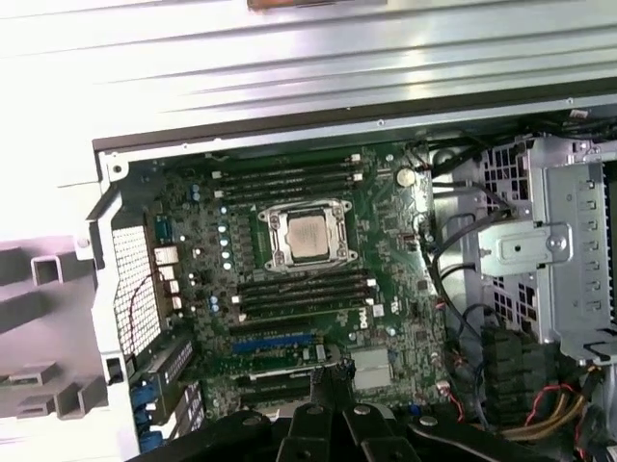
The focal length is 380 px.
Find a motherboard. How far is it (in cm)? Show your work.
Position in the image: (292, 269)
Endpoints: (165, 289), (426, 271)
Size in pixels = √((426 − 165)² + (289 − 271)²) = 262 px
Actual size ≈ 28.9 cm
Distance from the camera = focal length × actual size ÷ size in pixels = 380 × 28.9 ÷ 262 = 41.9 cm
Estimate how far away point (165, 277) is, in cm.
39.8
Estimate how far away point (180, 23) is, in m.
0.415
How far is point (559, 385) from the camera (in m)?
0.350
